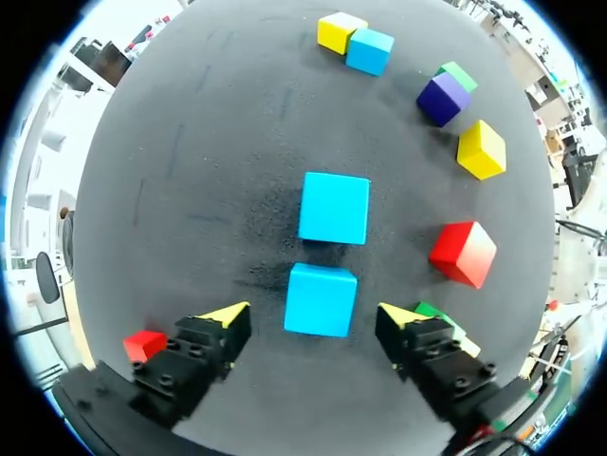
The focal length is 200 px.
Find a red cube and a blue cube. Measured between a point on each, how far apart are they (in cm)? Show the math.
Red cube: at (462, 254), depth ≈ 8.7 cm
Blue cube: at (321, 294), depth ≈ 8.7 cm
Difference in the image plane ≈ 8.0 cm
Depth difference = 8.7 - 8.7 = 0.0 cm
Distance = √(difference in the image plane² + depth difference²) = √(8.0² + 0.0²) = 8.0 cm
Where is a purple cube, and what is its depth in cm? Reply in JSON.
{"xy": [443, 97], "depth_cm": 9.4}
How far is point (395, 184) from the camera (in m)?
0.12
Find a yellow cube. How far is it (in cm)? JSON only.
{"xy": [475, 149], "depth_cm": 9.5}
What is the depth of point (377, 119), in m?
0.12
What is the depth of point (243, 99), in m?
0.12
